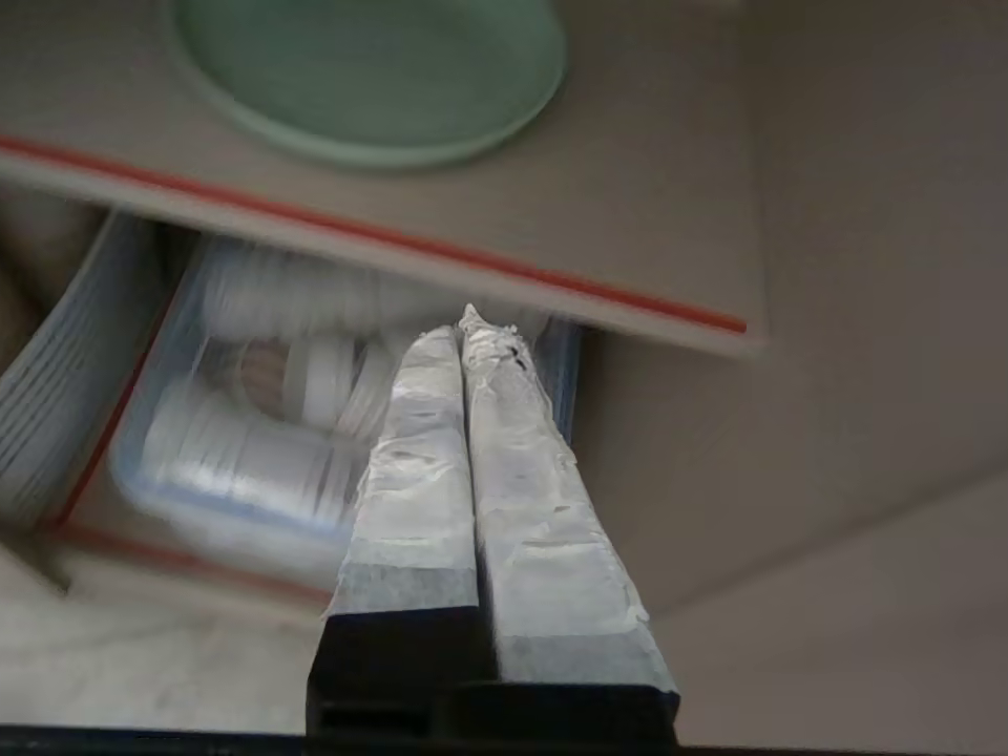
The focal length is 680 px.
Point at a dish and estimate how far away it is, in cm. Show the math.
Location: (368, 75)
Endpoints: (194, 85), (560, 85)
Size in the image = 560 - 194 = 366 px
Actual size: about 18.1 cm
Distance from the camera = focal length * actual size / size in the image = 680 * 18.1 / 366 = 33.6 cm
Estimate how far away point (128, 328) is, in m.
0.667
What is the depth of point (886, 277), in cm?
22.3
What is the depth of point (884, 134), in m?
0.242
